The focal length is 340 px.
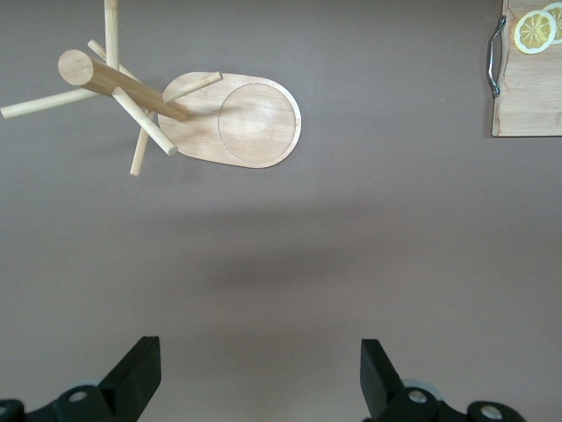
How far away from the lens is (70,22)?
0.486 meters

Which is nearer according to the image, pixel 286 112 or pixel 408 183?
pixel 286 112

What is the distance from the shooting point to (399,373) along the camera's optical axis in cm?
61.3

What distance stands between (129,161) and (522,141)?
0.624 m

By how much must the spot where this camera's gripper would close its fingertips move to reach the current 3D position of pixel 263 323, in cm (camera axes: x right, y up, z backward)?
(-2.4, -12.5, -41.9)

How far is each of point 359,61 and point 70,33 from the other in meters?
0.425

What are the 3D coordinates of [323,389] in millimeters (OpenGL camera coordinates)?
(72, -315, -612)

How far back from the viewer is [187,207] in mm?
541

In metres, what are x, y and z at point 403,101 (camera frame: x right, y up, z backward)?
(0.185, 0.175, -0.525)

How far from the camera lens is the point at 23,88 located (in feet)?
1.635

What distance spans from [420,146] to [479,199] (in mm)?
137

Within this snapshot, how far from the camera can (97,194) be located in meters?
0.532

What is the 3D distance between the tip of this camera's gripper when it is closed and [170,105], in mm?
350

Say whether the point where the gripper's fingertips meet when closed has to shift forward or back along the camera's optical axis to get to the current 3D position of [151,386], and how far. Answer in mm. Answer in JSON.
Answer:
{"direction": "back", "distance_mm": 23}

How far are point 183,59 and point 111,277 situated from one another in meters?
0.364

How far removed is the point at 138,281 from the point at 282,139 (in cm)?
33.1

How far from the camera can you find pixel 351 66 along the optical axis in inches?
20.17

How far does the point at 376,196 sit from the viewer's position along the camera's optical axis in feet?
1.806

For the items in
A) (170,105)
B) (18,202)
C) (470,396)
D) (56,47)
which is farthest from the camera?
(470,396)

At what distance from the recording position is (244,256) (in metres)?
0.560

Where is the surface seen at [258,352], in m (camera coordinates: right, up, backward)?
(-0.044, -0.241, -0.593)

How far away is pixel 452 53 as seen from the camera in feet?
1.688

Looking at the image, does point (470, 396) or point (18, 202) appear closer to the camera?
point (18, 202)

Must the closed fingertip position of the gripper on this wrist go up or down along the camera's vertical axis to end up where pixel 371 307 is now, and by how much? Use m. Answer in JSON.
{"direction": "down", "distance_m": 0.097}

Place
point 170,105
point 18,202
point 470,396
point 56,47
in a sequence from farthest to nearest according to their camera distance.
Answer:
point 470,396, point 18,202, point 56,47, point 170,105

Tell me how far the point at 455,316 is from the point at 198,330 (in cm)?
45.0

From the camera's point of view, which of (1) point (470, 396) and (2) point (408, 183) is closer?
(2) point (408, 183)
